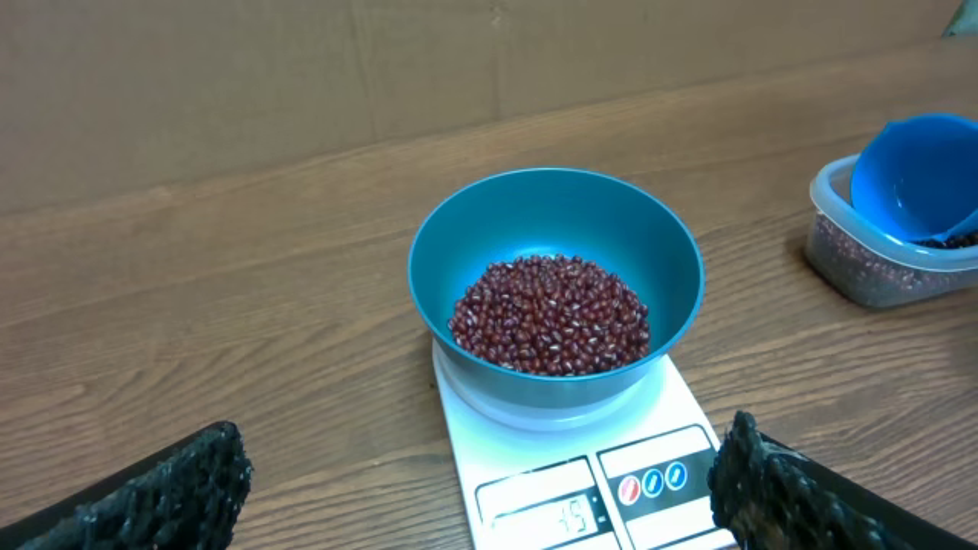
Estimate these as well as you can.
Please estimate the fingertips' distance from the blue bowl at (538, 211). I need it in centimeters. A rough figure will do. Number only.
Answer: 28
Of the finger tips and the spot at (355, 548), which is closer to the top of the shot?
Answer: the finger tips
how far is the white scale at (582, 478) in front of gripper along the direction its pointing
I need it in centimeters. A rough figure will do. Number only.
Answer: 13
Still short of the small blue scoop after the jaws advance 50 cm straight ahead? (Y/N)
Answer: N
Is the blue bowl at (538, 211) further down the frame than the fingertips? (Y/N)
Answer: N
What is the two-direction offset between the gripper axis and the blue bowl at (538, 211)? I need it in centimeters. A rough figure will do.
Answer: right: 3 and down: 4
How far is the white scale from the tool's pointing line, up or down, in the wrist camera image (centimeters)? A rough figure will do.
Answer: down: 15
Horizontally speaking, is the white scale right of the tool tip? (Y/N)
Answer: Y
